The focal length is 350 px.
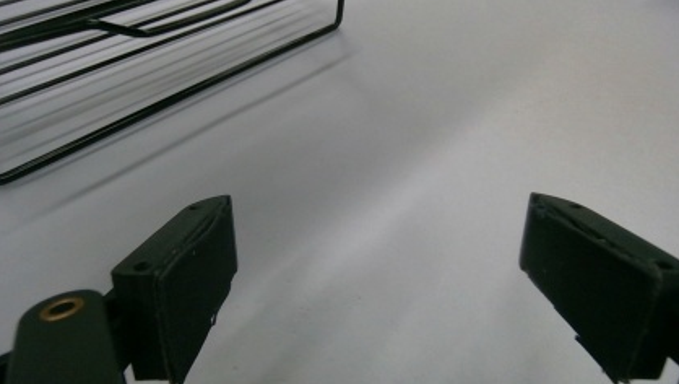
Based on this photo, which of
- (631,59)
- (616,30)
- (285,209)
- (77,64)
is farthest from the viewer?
(616,30)

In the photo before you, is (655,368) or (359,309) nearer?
(655,368)

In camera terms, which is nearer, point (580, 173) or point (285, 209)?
point (285, 209)

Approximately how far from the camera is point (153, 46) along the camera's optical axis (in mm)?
209

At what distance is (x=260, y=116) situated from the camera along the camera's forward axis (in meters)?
0.18

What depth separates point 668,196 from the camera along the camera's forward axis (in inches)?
6.53

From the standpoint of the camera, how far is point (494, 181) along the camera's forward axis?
165 mm

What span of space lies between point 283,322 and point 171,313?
0.07m

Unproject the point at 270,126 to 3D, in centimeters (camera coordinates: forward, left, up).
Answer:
(17.8, 3.5, 3.3)

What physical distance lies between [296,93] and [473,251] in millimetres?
121

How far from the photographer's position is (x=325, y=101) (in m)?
0.19

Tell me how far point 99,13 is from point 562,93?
0.29 m

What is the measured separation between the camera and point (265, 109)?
184 millimetres

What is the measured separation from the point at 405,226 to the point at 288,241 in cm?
4.9

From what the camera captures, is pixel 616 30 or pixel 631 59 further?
pixel 616 30

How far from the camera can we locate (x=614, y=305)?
0.07m

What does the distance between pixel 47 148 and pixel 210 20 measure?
12.4 centimetres

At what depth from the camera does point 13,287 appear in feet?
0.41

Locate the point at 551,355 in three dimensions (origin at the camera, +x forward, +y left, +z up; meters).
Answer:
(0.122, -0.074, -0.057)

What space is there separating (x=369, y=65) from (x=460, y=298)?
143mm

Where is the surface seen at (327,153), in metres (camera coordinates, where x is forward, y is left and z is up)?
(0.170, 0.006, 0.018)

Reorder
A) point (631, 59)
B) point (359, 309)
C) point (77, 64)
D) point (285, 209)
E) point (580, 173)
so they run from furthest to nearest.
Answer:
point (631, 59)
point (77, 64)
point (580, 173)
point (285, 209)
point (359, 309)

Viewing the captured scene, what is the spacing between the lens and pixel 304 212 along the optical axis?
15.0 cm
